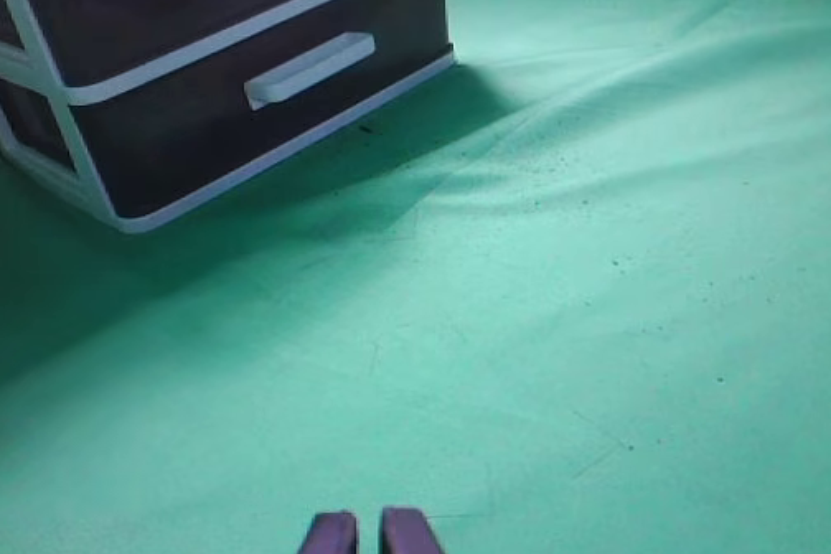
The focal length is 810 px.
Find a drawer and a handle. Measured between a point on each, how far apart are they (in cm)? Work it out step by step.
Drawer: pixel (175, 134), depth ~ 54.3 cm
Handle: pixel (307, 71), depth ~ 56.6 cm
Offset across the image ~ 10.0 cm
Depth offset = 56.6 - 54.3 = 2.3 cm
Total distance = sqrt(offset across the image**2 + depth offset**2) = sqrt(10.0**2 + 2.3**2) = 10.3 cm
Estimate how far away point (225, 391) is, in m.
0.413
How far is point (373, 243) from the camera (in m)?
0.499
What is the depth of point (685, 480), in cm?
32.4
